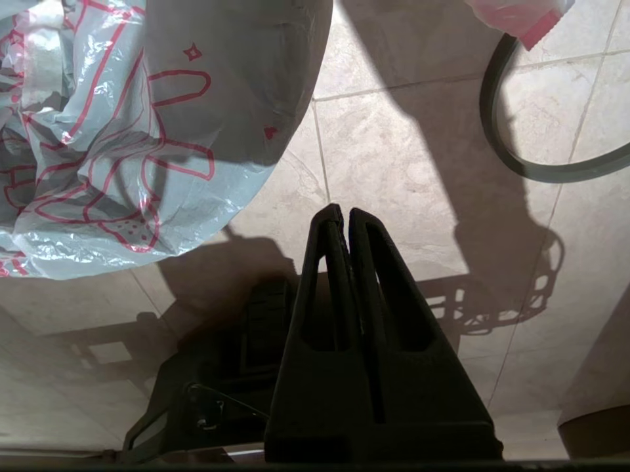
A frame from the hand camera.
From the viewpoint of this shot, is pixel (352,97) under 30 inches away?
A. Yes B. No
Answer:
A
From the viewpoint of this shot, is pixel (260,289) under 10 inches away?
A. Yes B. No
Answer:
B
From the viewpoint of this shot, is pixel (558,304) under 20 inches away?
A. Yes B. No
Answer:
B
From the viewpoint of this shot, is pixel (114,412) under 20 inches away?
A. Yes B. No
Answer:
B
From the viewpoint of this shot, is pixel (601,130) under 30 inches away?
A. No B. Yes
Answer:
B
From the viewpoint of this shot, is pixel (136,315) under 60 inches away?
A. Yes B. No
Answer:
A
